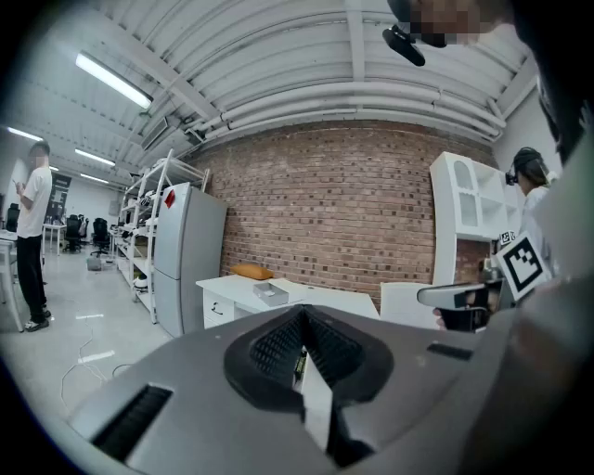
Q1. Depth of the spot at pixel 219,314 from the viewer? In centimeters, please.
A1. about 83.1 cm

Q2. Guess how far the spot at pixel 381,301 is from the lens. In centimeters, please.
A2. about 79.1 cm

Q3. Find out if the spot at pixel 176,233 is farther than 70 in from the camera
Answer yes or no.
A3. no

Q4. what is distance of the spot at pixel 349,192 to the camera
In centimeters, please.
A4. about 118.4 cm

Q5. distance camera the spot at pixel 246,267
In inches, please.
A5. about 47.7 in

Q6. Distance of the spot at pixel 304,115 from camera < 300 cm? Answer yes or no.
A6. yes

